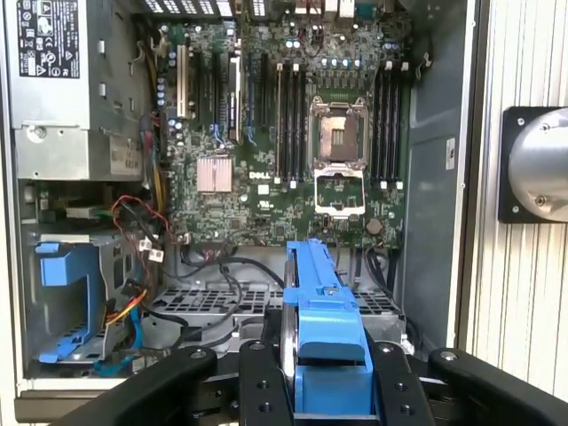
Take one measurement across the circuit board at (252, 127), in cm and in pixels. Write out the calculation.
True size ≈ 31.1 cm
Edge pixels: (165, 126), (407, 130)
Apparent size = √((407 - 165)² + (130 - 126)²) = 242 px
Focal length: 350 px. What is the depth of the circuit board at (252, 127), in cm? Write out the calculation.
Distance from the camera = focal length · true size / apparent size = 350 · 31.1 / 242 = 45.0 cm
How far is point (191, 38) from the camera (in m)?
0.434
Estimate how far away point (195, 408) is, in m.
0.094
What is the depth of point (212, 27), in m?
0.434
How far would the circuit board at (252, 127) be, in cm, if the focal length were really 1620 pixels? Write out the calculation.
Distance from the camera = focal length · true size / apparent size = 1620 · 31.1 / 242 = 208.2 cm
